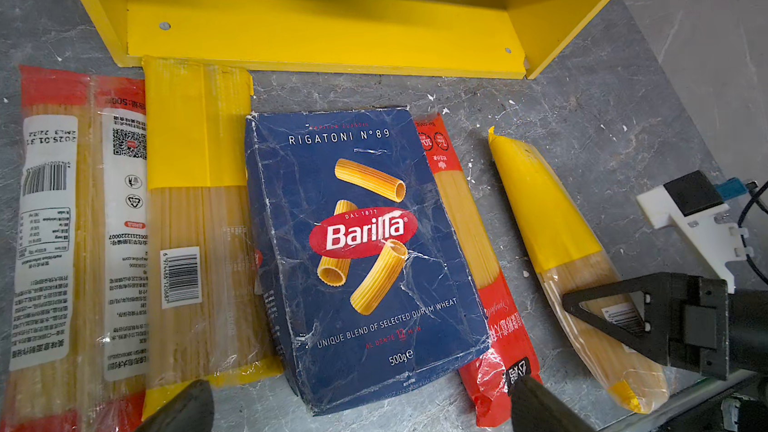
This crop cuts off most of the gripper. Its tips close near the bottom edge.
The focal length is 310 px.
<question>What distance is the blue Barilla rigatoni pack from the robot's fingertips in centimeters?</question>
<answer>about 13.8 centimeters</answer>
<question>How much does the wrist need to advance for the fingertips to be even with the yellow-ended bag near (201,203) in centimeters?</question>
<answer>about 16.0 centimeters</answer>
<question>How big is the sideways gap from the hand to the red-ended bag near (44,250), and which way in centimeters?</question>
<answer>20.4 centimeters to the left</answer>
